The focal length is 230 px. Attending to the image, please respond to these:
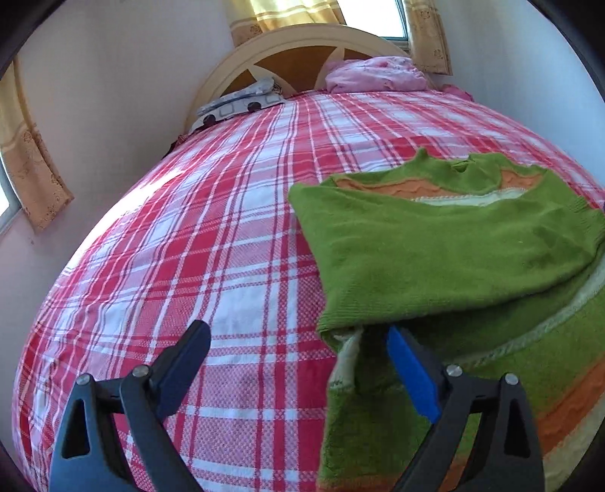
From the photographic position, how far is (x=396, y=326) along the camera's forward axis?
101 mm

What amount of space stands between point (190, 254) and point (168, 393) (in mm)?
196

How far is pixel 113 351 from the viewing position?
0.533 ft

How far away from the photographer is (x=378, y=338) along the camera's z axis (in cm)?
11.5

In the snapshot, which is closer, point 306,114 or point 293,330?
point 293,330

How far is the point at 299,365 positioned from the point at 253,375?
30 millimetres

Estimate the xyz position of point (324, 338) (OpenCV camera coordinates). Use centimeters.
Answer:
(1.5, 4.3, 11.8)

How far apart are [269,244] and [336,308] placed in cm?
11.9

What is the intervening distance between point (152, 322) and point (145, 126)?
201.4 cm

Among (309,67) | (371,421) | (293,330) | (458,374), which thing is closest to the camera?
(458,374)

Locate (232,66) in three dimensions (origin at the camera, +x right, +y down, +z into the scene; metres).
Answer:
(-0.434, -1.310, 1.135)

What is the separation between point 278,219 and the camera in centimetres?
24.3

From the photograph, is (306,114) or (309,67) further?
(309,67)

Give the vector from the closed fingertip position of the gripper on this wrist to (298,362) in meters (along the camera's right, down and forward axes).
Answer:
(0.002, 0.029, 0.001)

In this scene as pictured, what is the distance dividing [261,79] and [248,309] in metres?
1.622

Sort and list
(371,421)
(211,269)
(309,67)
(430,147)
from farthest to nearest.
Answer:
(309,67)
(430,147)
(211,269)
(371,421)

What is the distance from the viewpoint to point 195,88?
1.236 m

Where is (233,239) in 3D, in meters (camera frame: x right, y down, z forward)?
(-0.066, -0.020, 0.238)

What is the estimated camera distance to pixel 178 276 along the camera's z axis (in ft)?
0.714

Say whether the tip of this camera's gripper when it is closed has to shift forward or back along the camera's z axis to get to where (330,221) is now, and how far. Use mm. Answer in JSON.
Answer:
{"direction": "forward", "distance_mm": 42}

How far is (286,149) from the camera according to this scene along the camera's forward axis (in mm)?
398

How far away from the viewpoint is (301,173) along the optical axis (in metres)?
0.309

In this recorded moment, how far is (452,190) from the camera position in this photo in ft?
0.672

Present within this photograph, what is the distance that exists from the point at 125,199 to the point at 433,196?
75.5 cm

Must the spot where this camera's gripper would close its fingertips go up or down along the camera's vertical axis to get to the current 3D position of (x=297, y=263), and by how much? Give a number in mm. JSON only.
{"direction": "up", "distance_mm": 30}

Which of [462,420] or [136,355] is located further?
[136,355]

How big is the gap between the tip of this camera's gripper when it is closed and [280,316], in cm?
3.1
